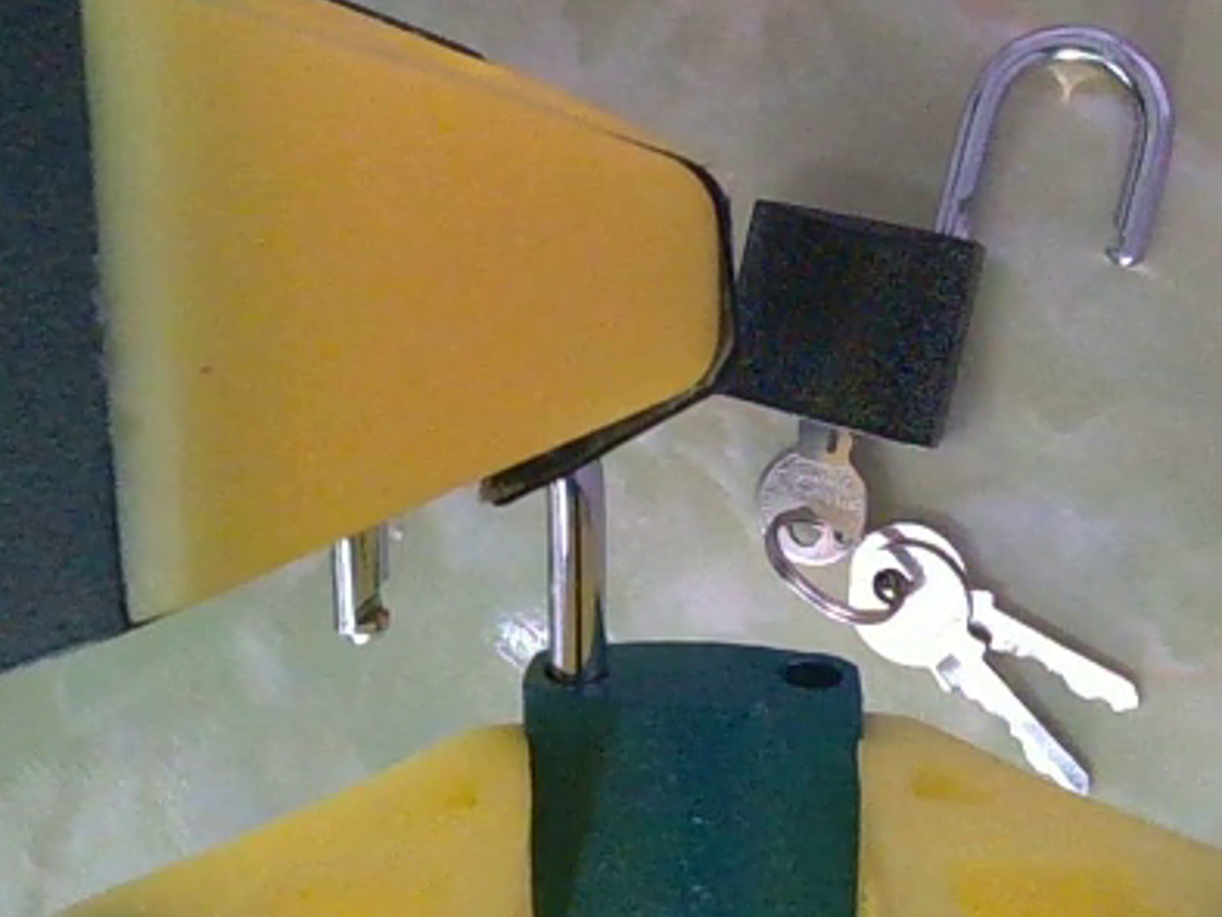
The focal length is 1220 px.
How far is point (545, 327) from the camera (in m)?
0.07
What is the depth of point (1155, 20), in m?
0.16
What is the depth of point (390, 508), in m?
0.07
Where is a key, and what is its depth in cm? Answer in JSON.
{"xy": [810, 477], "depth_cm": 16.9}
